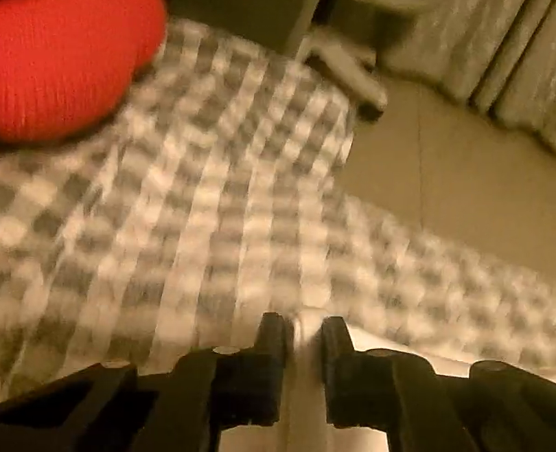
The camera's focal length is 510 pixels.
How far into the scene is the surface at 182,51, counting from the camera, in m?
around 0.477 m
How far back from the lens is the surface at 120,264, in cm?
around 24.9 cm
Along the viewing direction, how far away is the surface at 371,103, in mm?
around 1412 mm
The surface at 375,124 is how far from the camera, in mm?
around 1450 mm
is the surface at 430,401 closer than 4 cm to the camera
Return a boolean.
false
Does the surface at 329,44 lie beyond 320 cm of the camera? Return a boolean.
false
